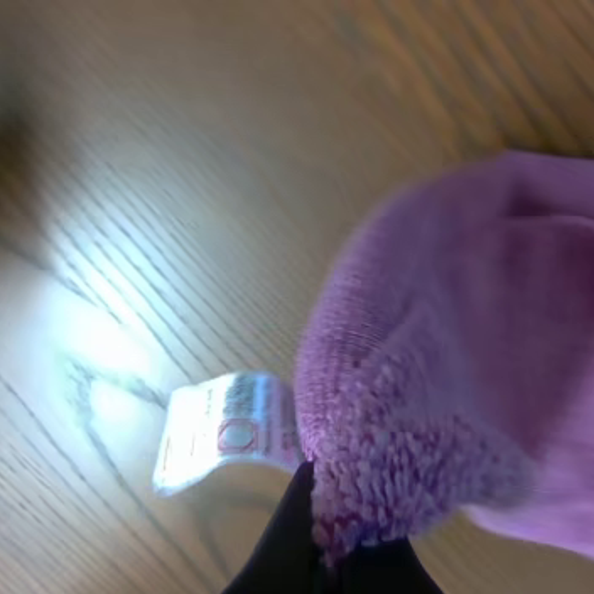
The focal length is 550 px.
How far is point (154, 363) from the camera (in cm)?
29.1
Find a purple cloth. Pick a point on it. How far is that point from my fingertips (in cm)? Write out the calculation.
Where the fingertips would meet: pixel (327, 501), depth ≈ 9.5 cm
Purple cloth: pixel (523, 387), depth ≈ 27.4 cm
Forward = object depth − fingertip depth = 27.4 − 9.5 = 17.9 cm
Right of the fingertips ≈ 9.8 cm
Down from the fingertips ≈ 0.8 cm
Straight-line distance = √(forward² + right² + down²) = √(17.9² + 9.8² + 0.8²) = 20.4 cm
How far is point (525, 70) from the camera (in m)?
0.25
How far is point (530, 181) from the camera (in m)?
0.26
